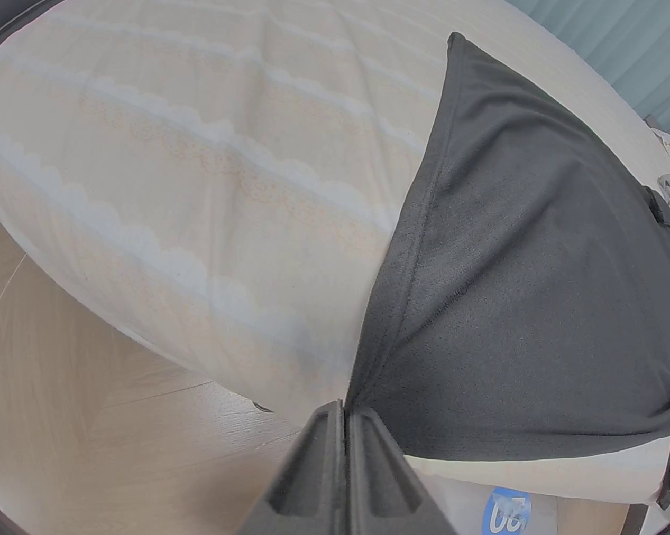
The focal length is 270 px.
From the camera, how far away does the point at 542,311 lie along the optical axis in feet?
0.473

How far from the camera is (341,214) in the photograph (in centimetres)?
14.4

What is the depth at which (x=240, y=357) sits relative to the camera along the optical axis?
0.398 ft

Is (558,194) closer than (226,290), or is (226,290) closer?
(226,290)

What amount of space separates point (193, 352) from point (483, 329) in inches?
6.00

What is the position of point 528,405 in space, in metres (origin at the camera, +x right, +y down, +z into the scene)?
(0.112, 0.080, 0.127)

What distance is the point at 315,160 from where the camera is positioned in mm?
153

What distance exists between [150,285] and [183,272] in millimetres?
20

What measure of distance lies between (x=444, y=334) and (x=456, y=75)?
9.18 inches

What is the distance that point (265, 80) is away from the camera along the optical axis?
0.168 metres

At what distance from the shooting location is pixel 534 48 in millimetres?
408

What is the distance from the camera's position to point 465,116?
7.26 inches

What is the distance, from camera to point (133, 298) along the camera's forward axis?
0.121 meters

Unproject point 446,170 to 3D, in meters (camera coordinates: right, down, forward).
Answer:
(0.070, -0.062, 0.161)

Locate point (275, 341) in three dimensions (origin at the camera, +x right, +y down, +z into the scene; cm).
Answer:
(-2.7, 3.4, 12.1)

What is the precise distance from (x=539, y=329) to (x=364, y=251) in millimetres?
119

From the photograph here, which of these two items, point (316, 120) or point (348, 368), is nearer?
point (348, 368)

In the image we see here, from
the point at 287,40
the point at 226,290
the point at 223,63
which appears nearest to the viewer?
the point at 226,290

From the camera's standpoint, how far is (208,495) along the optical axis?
0.395 m

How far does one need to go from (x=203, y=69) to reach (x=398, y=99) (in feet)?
0.489

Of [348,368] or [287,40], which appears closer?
[348,368]

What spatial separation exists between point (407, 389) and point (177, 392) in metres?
0.497

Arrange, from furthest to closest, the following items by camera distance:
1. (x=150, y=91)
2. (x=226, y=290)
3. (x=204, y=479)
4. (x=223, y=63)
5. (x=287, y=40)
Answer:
(x=204, y=479) → (x=287, y=40) → (x=223, y=63) → (x=150, y=91) → (x=226, y=290)
